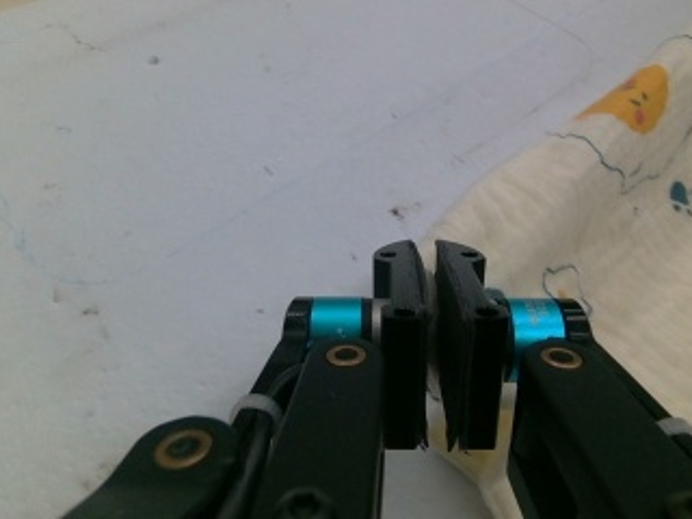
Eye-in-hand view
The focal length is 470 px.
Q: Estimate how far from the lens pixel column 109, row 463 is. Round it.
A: around 14 centimetres
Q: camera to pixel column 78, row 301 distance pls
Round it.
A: around 17 centimetres
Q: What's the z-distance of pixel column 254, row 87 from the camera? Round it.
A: around 23 centimetres
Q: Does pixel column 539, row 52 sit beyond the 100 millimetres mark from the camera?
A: yes
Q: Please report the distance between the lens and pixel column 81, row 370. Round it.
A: around 15 centimetres
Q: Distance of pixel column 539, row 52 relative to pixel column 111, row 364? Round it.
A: around 25 centimetres
